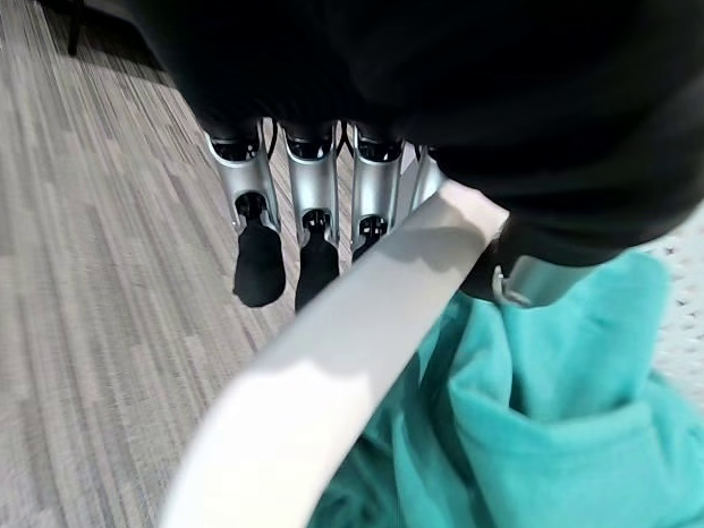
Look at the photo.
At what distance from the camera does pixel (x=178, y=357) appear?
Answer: 78 cm
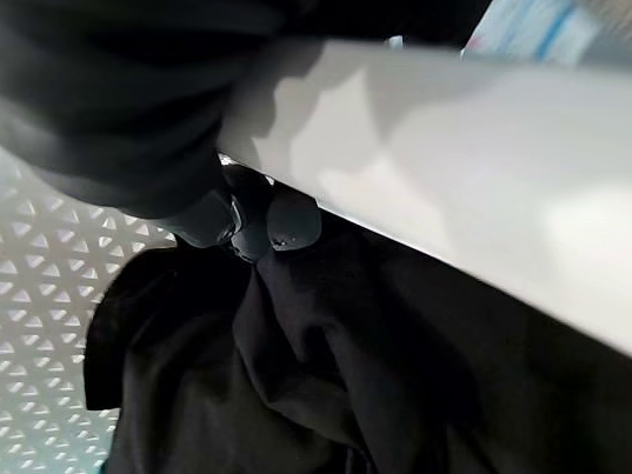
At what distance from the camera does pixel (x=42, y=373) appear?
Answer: 17 cm
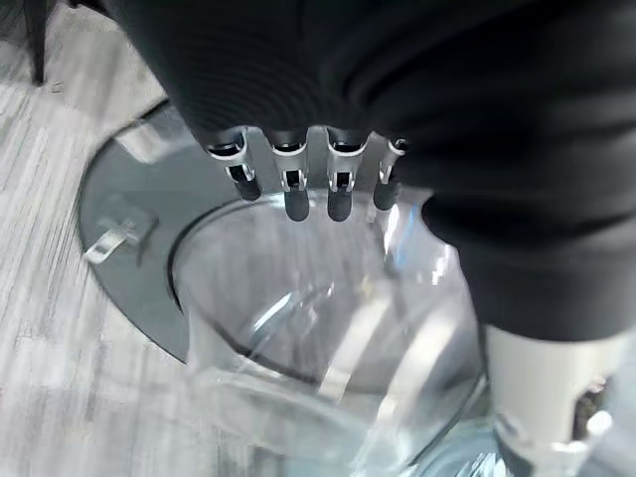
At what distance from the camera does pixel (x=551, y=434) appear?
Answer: 8 cm
